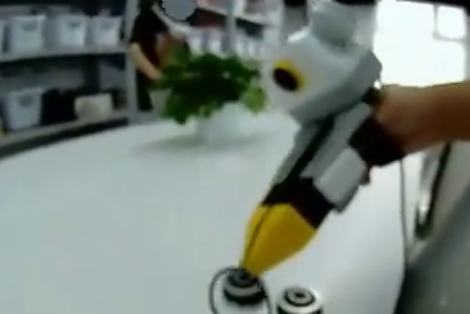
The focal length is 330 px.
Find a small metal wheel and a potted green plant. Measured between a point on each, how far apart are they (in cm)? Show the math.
Small metal wheel: pixel (297, 305), depth ≈ 27.5 cm
Potted green plant: pixel (213, 91), depth ≈ 86.7 cm
Offset across the image ≈ 43.3 cm
Depth offset = 86.7 - 27.5 = 59.2 cm
Total distance = sqrt(offset across the image^2 + depth offset^2) = sqrt(43.3^2 + 59.2^2) = 73.3 cm
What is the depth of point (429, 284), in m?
0.30
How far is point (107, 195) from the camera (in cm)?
56.9
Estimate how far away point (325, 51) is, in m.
0.20
